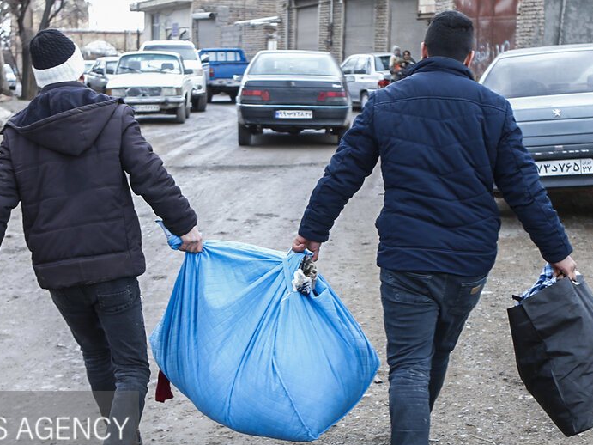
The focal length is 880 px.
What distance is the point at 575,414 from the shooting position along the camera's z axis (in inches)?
117

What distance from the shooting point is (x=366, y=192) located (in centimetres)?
1066

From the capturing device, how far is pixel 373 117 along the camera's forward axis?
3.08 meters

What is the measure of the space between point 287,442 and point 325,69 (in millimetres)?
11850

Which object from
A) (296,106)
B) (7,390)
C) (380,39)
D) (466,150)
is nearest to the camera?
(466,150)

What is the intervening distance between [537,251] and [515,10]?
45.3 feet

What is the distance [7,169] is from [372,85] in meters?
19.5

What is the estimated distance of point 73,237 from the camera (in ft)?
10.1

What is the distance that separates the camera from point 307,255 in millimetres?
3228

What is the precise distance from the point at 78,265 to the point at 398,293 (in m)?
1.11

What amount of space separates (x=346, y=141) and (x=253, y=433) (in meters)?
1.11

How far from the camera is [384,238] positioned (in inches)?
121

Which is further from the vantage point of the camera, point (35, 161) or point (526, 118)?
point (526, 118)

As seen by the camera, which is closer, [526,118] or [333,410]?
[333,410]

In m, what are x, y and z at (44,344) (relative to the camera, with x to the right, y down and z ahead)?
(-1.43, 0.70, 5.03)

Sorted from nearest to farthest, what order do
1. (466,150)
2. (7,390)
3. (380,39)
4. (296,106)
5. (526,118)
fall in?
(466,150) → (7,390) → (526,118) → (296,106) → (380,39)

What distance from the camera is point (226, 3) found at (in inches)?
1847

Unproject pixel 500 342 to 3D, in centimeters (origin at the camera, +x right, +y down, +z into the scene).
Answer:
(118, 69, 508)

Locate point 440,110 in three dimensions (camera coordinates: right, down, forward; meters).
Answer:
(0.49, -0.38, 3.02)

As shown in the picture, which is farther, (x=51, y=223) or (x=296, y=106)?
(x=296, y=106)

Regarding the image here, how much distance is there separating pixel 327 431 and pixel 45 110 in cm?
182

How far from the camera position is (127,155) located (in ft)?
10.3

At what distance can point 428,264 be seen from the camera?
9.71ft
